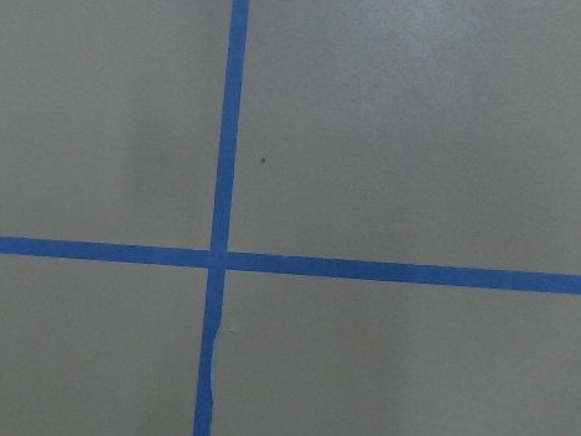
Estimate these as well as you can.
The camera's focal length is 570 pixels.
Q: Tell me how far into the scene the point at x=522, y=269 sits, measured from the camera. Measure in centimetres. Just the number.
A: 30.4
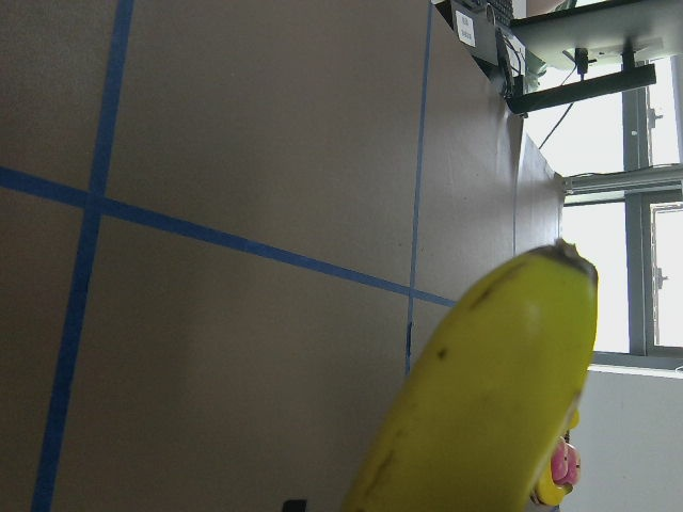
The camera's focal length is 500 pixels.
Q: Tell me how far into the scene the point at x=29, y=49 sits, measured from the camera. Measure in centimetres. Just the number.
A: 25.9
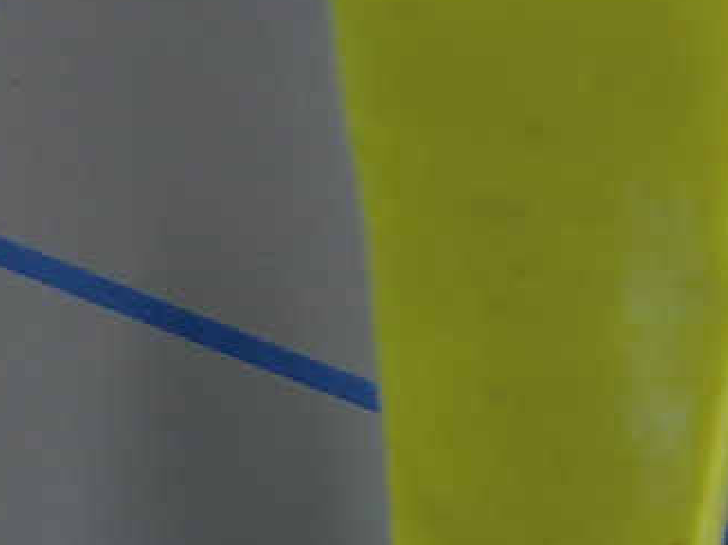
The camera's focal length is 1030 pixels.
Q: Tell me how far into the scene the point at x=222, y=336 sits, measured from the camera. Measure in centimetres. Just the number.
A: 37.1
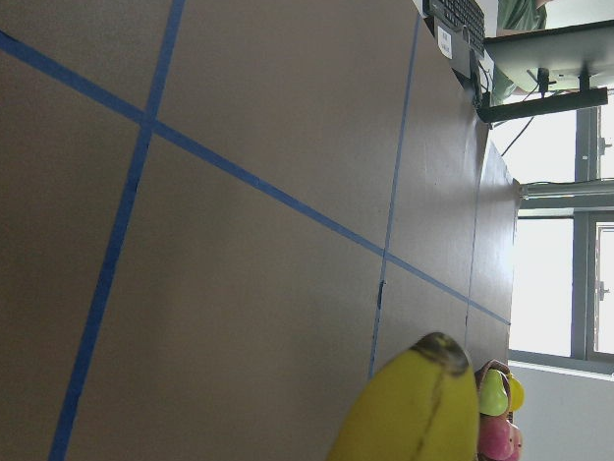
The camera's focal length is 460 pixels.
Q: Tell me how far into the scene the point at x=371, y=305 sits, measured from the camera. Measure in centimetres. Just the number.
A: 59.7
